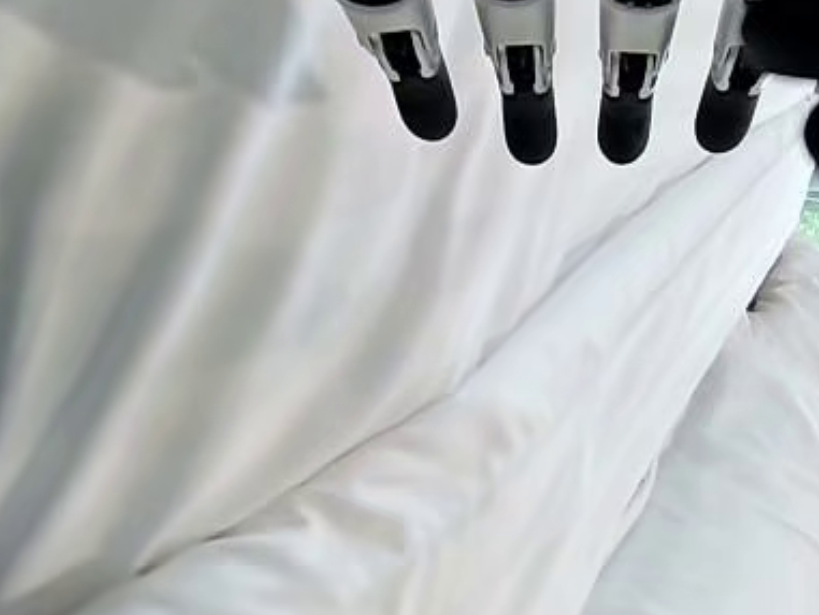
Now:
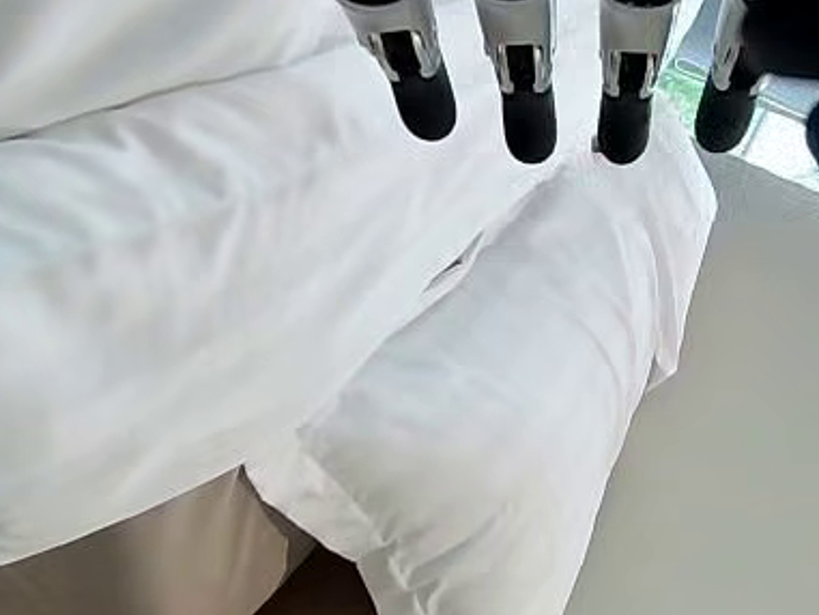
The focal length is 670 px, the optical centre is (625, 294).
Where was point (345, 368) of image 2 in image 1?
out of view
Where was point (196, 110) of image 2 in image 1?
[375, 465]
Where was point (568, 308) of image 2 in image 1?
[769, 510]
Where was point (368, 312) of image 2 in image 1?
[563, 589]
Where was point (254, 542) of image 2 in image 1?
out of view
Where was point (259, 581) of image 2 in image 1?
out of view
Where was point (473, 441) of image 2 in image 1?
out of view
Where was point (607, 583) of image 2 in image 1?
out of view
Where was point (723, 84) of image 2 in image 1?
on the gripper
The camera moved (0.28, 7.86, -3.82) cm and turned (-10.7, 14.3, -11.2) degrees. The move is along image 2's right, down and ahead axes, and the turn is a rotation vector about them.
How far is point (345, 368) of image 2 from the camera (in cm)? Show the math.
Same point in image 1: out of view, so can't triangulate
Depth ≈ 50.2 cm
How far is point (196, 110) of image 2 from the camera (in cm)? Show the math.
Same point in image 1: (375, 465)
Lens distortion: small
Corrected for the turn = (375, 465) rotated by (10.7, -14.3, 11.2) degrees = (149, 276)
Disparity in y = 276 - 110 = 166 px
Pixels from centre = 276 - 294 = -18 px
Depth = (focal length × move down - pixels from centre × move ahead) / disparity = (670 × 7.86 - (-18) × (-3.82)) / 166 = (5266.2 - 68.76) / 166 = 5197.44 / 166 = 31.3 cm
